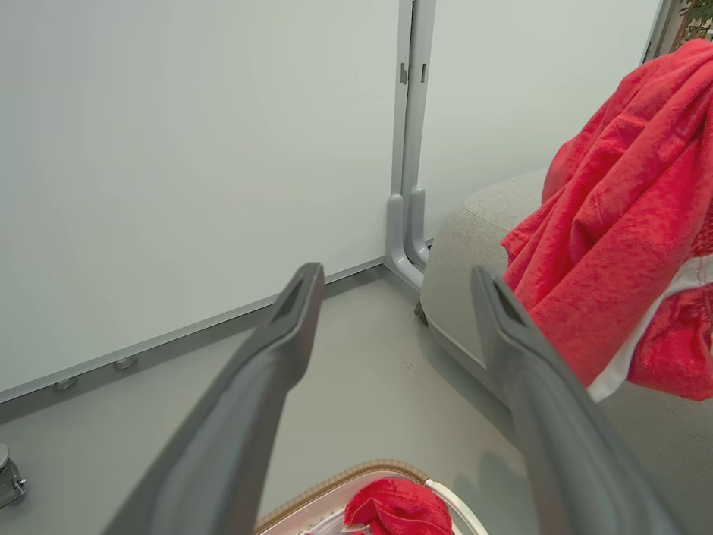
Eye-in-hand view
- How far is the spot at (47, 281) from me, looking through this camera in metres?
= 0.533
- How far is the spot at (529, 269) from me, looking through this camera in metres?
= 0.216
- How far is the spot at (705, 467) from me, looking through this camera in metres?
= 0.331
- How far is the spot at (164, 476) from me, looking through this camera in metres?
= 0.056
- How far is the spot at (347, 212) from me, looking through this camera in metres?
= 0.765
- How far is the spot at (426, 362) from me, looking through this camera in metres?
= 0.718
- Estimate the camera's range to the spot at (2, 235). Give it in metres.
= 0.480
- Based on this photo, what's the distance between the spot at (705, 467) and the spot at (426, 362) in metres?
= 0.440
